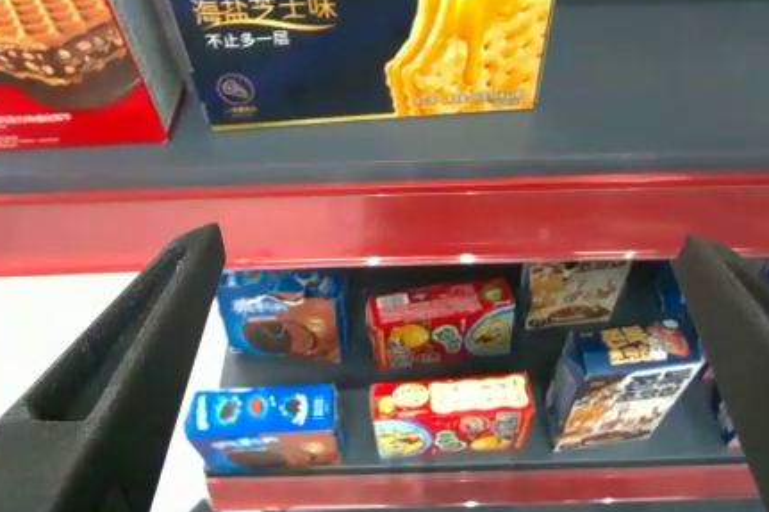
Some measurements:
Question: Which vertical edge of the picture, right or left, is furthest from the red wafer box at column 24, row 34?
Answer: Right

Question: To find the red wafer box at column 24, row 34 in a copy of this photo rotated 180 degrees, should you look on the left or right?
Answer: Right

